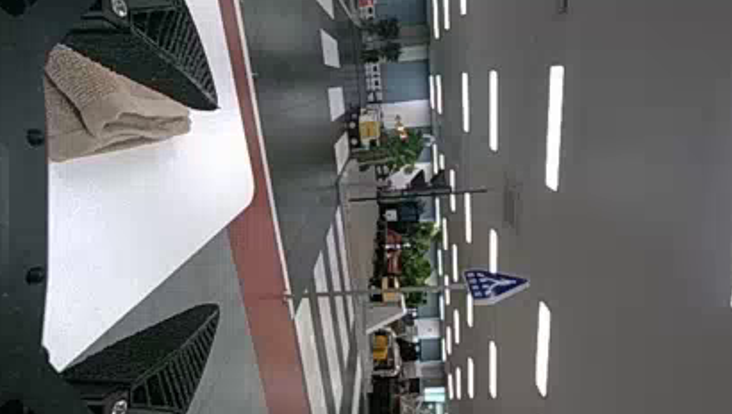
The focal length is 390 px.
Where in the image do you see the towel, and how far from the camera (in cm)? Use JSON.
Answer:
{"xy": [113, 115], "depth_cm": 25.7}

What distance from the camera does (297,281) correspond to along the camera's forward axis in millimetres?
3768

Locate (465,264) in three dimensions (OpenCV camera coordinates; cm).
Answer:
(256.2, 150.0, 1000.0)

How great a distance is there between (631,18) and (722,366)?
220.2 cm

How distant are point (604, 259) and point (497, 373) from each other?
4.940 m

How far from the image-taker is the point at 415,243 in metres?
13.889

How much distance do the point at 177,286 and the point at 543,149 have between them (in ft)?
12.948

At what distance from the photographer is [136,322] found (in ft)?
4.957

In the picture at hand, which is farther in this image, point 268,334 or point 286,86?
point 286,86

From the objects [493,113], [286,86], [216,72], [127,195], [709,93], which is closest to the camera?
[127,195]

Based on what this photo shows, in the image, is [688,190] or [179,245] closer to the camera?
[179,245]

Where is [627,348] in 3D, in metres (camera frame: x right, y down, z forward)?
(2.004, 1.088, 2.918)

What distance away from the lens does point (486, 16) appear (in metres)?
6.353

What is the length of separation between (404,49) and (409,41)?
1.117ft

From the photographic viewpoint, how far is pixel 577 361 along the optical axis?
3835 mm

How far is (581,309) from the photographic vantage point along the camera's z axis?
145.21 inches

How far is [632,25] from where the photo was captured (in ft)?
8.409

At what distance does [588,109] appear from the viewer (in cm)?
324.0
